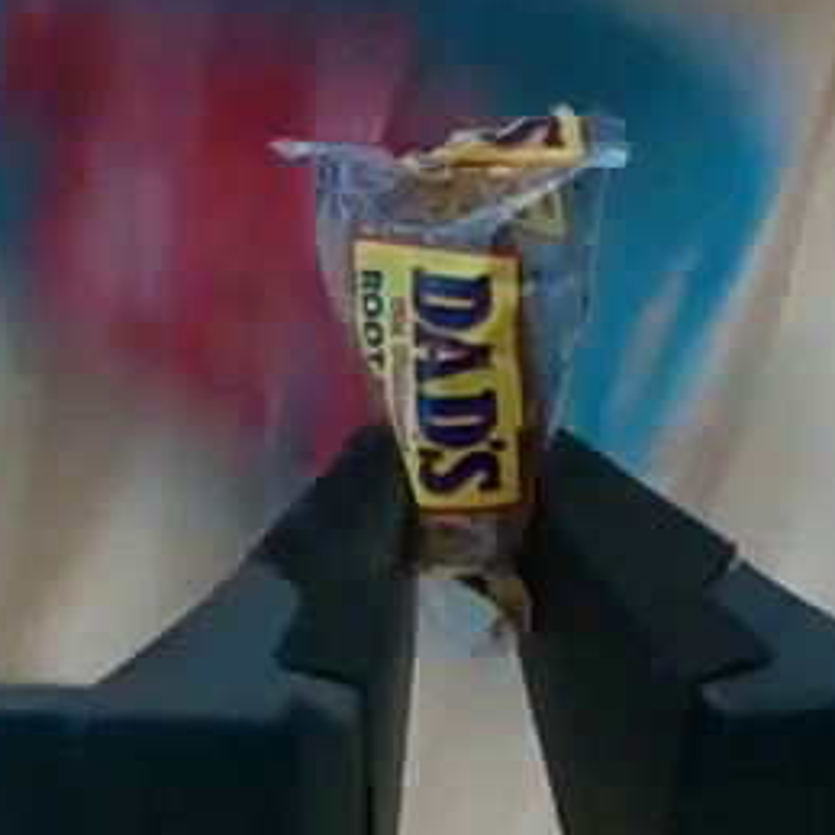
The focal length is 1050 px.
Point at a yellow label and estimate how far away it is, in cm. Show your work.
Pixel: (436, 298)
Edge pixels: (440, 249), (440, 510)
Span in the image = 510 − 249 = 261 px
Real span ≈ 2.2 cm
Depth = focal length × real span / span in the image = 1050 × 2.2 / 261 = 8.9 cm
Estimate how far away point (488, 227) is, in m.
0.08
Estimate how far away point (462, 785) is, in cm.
25.6
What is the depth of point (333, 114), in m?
0.30
